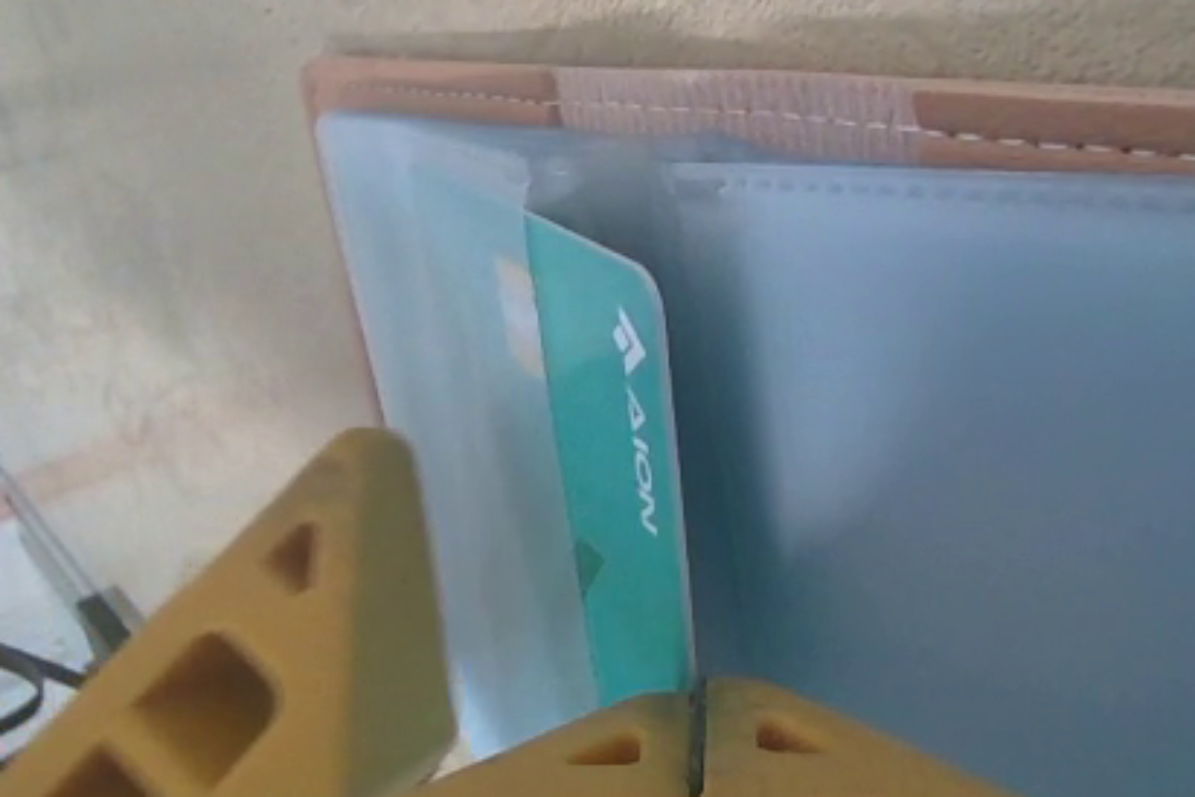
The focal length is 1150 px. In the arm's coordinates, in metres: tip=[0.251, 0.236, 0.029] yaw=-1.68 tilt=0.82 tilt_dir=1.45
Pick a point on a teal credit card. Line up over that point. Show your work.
Teal credit card: pixel (597, 298)
Going straight down, the gripper lands at: (859, 632)
Gap right in the picture ≈ -0.023 m
Gap up in the picture ≈ 0.030 m
Picture right, in the arm's axes = (cos(yaw), sin(yaw)) = (cos(-1.68), sin(-1.68)) = (-0.109, -0.994)
Picture up, in the arm's axes = (-sin(yaw), cos(yaw)) = (0.994, -0.109)
Move = gap right × picture right + gap up × picture up = -0.023 × (-0.109, -0.994) + 0.030 × (0.994, -0.109) = (0.032, 0.020) m
New position = tip + move = (0.251, 0.236) + (0.032, 0.020) = (0.283, 0.256) m
Length of the move = √(0.032² + 0.020²) = 0.038 m
Lined up to begin with (within 0.02 m)? 0.038 ≥ 0.02, so no
